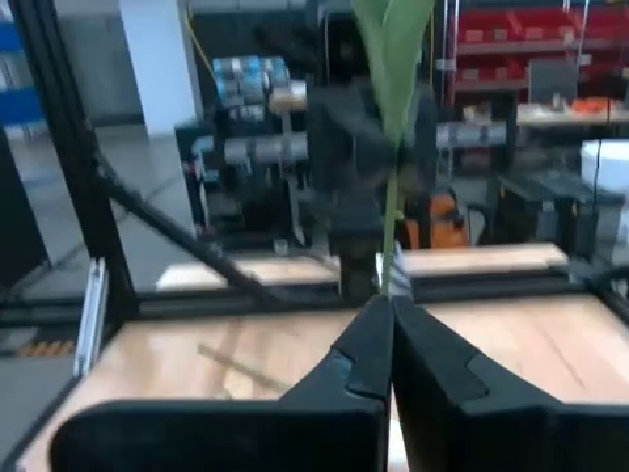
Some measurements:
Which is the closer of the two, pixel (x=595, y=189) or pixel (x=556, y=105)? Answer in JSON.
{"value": "pixel (x=595, y=189)"}
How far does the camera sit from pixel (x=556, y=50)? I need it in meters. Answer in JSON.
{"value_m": 3.69}
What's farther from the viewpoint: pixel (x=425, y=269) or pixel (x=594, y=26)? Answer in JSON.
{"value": "pixel (x=594, y=26)"}
